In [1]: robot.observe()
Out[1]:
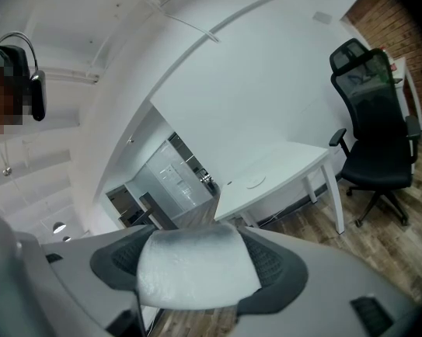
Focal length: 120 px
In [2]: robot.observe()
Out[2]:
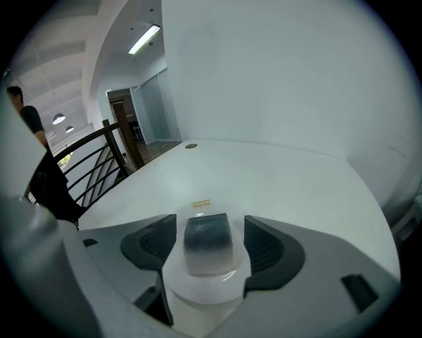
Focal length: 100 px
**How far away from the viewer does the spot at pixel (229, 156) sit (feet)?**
1.1ft

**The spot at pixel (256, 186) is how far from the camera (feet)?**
0.7ft

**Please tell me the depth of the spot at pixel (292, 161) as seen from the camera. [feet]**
0.9ft

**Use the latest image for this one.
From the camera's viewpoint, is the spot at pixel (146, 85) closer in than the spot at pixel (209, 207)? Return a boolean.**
false

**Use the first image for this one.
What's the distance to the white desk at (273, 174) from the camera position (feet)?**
2.4ft

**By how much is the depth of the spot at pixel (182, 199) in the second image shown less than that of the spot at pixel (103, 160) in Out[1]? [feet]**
4.8ft

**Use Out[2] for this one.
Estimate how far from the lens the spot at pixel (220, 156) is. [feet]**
1.2ft

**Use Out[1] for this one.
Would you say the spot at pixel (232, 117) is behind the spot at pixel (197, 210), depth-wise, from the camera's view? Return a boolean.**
false

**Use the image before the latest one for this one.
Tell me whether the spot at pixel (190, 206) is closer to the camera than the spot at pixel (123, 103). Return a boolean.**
false

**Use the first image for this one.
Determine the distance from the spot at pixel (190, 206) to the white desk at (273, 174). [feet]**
12.6ft

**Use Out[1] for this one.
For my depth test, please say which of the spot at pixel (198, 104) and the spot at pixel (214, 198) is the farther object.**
the spot at pixel (214, 198)

